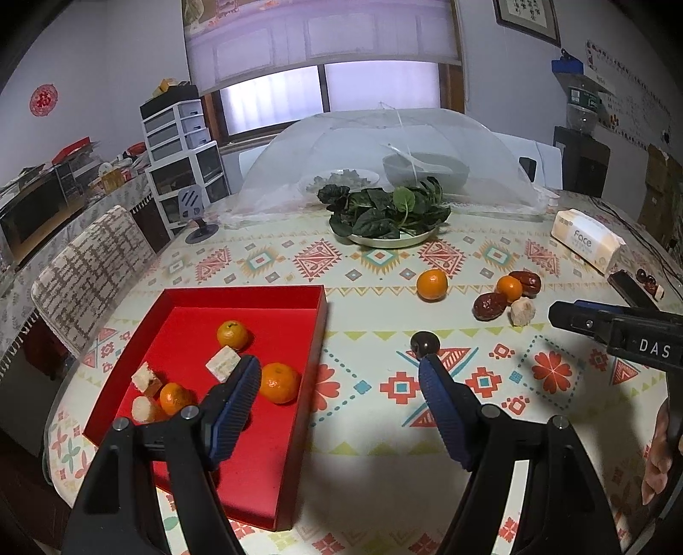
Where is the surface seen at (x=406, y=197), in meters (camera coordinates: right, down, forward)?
(0.102, -0.140, 0.379)

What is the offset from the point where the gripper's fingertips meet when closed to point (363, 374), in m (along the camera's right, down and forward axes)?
(0.021, 0.045, 0.101)

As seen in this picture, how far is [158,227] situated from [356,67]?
60.79 inches

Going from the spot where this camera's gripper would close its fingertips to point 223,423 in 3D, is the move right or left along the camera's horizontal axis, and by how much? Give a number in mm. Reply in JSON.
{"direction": "left", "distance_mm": 37}

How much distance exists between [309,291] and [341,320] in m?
0.047

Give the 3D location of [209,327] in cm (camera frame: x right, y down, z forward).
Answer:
(-16.0, 4.8, 29.1)

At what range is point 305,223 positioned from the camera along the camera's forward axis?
1.570 feet

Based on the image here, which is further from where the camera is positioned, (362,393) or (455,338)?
(455,338)

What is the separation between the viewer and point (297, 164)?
0.506 m

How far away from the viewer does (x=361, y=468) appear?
165 millimetres

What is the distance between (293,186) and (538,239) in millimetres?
495

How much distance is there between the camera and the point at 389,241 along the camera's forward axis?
0.368 meters

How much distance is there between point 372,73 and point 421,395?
1627mm

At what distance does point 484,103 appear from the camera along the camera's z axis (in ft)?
3.387

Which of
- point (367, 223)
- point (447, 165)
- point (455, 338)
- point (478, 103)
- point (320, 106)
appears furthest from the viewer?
point (320, 106)

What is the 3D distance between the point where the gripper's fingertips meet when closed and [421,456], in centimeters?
11.8

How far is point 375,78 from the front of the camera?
1.154m

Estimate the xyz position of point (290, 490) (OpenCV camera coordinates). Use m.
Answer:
(-0.034, 0.141, 0.140)

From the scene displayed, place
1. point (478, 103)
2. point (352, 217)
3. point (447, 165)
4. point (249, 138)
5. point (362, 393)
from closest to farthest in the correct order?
point (362, 393) → point (352, 217) → point (447, 165) → point (478, 103) → point (249, 138)

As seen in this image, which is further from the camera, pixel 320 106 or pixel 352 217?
pixel 320 106

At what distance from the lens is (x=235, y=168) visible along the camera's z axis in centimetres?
145.6

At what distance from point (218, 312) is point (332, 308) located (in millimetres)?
147

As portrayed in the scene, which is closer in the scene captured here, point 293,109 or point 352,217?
point 352,217

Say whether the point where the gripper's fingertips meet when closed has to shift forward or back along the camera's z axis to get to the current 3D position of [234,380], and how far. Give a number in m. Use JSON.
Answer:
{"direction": "back", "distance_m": 0.042}

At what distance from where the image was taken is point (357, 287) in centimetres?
32.6

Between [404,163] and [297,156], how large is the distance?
236mm

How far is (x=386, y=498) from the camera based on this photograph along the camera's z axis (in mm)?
143
